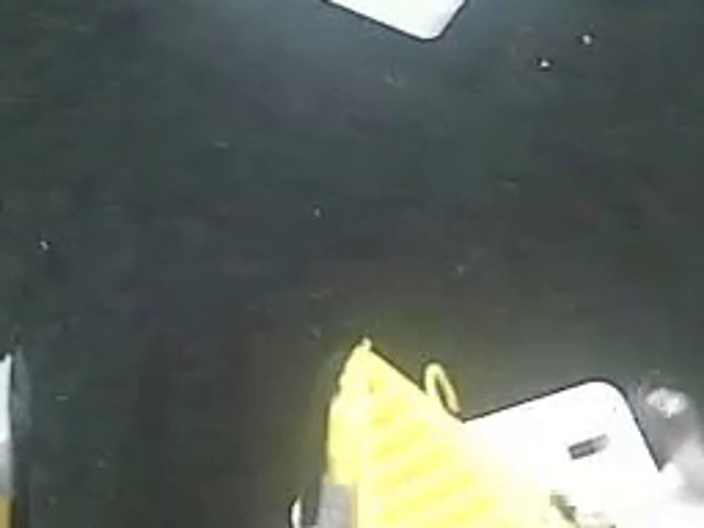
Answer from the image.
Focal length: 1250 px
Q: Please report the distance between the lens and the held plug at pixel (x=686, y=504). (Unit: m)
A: 0.126 m.
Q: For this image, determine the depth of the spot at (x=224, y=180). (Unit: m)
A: 0.198 m.
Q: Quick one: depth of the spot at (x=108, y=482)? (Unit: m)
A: 0.175 m.
